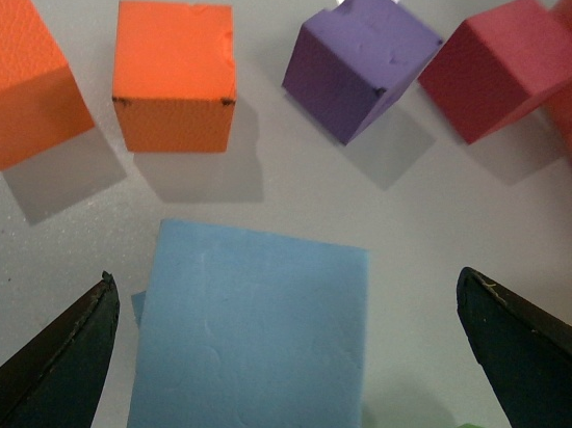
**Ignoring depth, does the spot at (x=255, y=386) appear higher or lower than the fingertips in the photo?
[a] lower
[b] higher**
a

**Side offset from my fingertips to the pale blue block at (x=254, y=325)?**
0.5 cm to the left

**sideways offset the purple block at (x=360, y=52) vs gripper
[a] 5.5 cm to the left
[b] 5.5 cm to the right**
b

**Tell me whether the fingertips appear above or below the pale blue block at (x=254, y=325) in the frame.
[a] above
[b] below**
a

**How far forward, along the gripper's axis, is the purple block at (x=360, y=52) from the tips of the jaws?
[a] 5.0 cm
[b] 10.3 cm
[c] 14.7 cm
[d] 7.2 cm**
c

